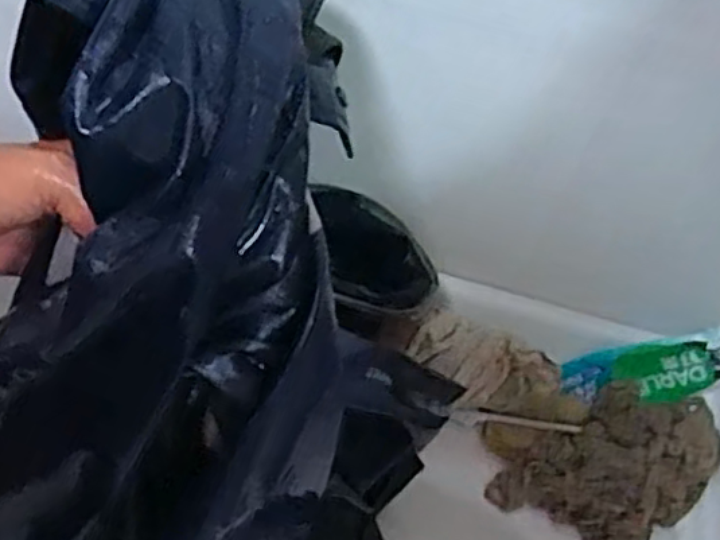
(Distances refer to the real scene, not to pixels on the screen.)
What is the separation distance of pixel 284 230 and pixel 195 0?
96mm

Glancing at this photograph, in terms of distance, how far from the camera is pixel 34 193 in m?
0.346

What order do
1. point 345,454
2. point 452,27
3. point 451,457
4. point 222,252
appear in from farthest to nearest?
point 451,457 → point 345,454 → point 452,27 → point 222,252

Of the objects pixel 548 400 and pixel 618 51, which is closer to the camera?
pixel 618 51

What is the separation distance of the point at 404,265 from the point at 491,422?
0.443 feet

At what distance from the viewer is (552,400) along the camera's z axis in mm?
620

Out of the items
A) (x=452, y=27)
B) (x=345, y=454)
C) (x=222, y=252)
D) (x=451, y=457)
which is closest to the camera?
(x=222, y=252)

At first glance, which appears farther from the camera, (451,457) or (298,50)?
(451,457)

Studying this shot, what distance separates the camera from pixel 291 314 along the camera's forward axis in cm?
34.1

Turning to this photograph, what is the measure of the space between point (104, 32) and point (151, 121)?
3.8 centimetres

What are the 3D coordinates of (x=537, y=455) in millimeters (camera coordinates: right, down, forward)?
(124, 131, 598)

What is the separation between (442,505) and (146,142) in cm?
38.0

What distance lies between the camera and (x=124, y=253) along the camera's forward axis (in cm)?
31.2

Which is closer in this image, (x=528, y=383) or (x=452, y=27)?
(x=452, y=27)

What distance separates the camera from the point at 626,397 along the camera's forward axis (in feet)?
2.064

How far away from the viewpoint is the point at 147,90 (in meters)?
0.317

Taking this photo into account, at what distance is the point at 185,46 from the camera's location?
31.9cm

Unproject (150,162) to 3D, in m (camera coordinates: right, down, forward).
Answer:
(-0.082, -0.042, 0.322)

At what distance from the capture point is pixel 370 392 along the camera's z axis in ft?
1.569

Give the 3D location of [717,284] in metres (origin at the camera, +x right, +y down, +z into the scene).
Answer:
(0.244, 0.010, 0.596)

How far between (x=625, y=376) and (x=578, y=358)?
35 millimetres

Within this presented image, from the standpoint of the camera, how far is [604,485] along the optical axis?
0.581m

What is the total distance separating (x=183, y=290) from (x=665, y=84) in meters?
0.331
